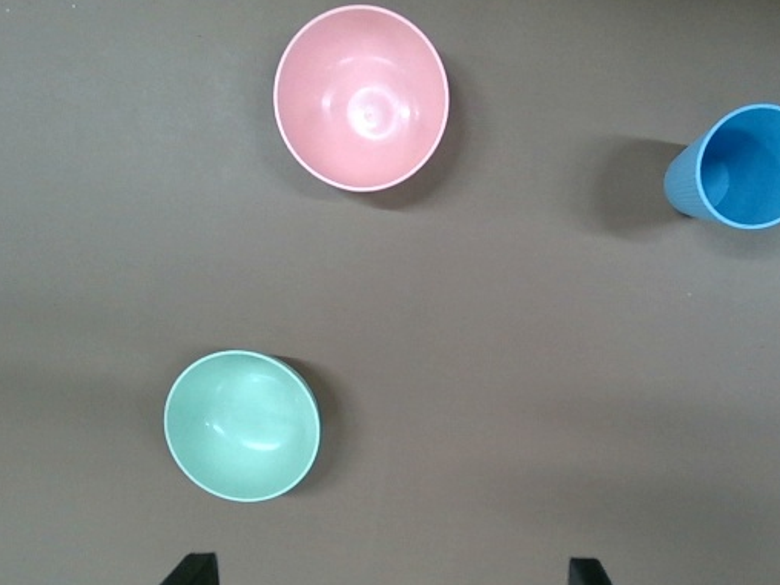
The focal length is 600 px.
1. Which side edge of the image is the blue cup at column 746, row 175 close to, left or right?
right
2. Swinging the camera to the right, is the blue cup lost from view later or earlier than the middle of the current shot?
later
